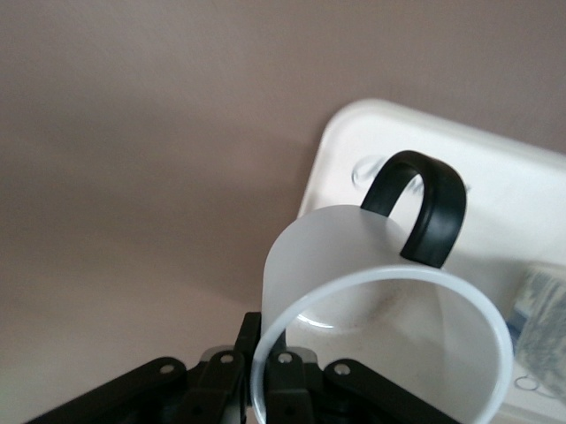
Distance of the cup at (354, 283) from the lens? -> about 105mm
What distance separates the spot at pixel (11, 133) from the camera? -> about 273mm
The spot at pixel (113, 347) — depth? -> about 312mm
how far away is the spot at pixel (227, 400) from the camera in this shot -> about 91mm
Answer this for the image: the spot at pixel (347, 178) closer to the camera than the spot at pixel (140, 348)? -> yes
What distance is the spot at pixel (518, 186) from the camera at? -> about 246mm
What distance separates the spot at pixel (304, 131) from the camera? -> about 253mm
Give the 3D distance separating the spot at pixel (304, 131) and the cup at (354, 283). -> about 170mm
